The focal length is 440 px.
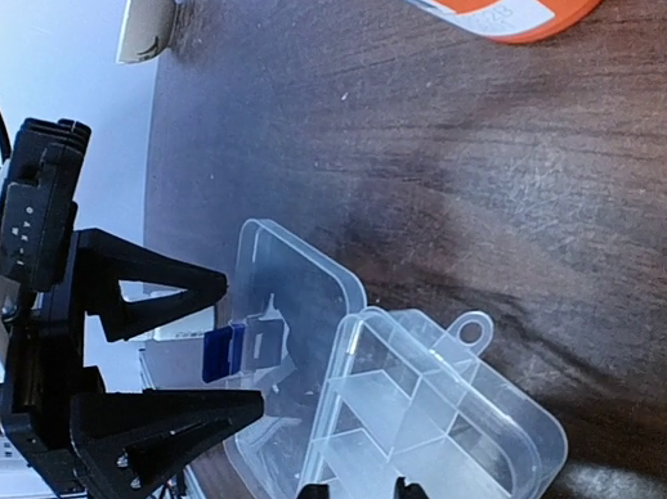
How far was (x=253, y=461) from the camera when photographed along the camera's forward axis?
0.723 ft

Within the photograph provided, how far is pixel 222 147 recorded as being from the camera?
26.7 cm

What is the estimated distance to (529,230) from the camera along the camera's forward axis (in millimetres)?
87

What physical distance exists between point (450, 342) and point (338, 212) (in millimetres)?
65

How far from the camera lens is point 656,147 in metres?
0.06

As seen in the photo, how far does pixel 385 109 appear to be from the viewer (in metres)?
0.13

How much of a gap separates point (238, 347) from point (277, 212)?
0.06m

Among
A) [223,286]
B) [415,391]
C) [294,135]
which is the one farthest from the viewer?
[223,286]

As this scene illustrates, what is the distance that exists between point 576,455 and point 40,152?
6.08 inches

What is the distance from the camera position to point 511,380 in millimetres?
89

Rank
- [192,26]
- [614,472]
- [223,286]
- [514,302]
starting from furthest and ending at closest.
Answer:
[192,26]
[223,286]
[514,302]
[614,472]

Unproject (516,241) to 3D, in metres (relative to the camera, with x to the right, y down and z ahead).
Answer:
(0.040, -0.002, 0.090)

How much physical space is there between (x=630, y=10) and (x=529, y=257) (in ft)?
0.19

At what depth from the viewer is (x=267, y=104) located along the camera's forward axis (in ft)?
0.68

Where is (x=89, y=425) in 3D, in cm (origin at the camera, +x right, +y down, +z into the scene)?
(-8.1, 5.6, 12.0)

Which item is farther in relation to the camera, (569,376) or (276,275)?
(276,275)

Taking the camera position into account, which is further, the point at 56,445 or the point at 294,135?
the point at 294,135

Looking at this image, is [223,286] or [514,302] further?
[223,286]

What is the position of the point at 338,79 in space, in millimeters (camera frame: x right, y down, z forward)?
(1, -62, 152)

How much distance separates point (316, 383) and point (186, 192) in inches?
9.60

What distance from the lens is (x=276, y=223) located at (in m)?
0.19

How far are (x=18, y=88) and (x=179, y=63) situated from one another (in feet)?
1.08

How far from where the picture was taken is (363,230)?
5.46 inches
